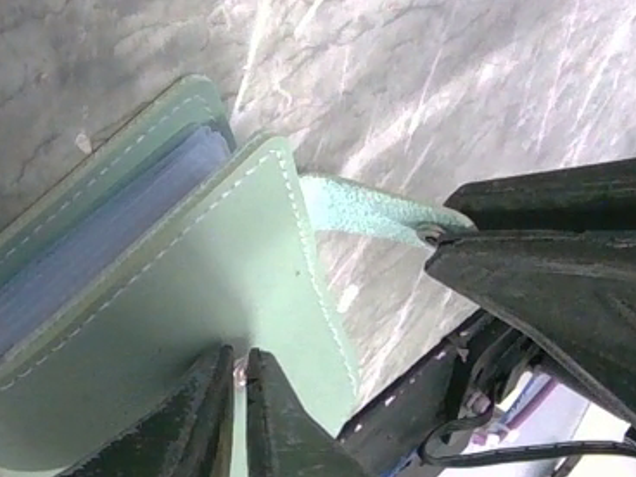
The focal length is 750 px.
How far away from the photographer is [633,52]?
342 millimetres

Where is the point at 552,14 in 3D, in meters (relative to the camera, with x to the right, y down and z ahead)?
(0.077, -0.074, 0.255)

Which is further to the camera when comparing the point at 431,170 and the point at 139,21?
the point at 431,170

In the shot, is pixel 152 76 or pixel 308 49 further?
pixel 308 49

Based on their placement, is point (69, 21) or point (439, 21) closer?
point (69, 21)

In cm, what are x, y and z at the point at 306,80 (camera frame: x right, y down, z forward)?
(-0.3, -3.5, 16.9)

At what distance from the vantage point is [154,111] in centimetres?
13.5

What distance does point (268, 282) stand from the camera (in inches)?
5.65

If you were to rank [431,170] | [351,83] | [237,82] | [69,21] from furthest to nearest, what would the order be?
[431,170]
[351,83]
[237,82]
[69,21]

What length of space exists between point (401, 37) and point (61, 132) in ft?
0.322

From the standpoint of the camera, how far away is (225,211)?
123mm

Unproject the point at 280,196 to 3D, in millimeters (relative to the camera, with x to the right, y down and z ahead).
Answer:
(-7, -7, 132)

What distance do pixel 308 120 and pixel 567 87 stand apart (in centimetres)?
16.2

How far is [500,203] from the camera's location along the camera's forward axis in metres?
0.163

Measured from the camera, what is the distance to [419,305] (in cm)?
29.0

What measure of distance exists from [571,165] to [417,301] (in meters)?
0.117

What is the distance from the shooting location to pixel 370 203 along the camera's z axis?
16.1cm

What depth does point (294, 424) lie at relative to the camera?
100 mm

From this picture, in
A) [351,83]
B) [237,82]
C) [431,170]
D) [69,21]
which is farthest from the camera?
[431,170]

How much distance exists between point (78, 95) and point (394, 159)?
11.3 cm

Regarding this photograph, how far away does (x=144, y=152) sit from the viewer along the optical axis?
5.35 inches

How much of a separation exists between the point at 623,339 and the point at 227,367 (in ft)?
0.293

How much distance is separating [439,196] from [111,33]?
6.04 inches
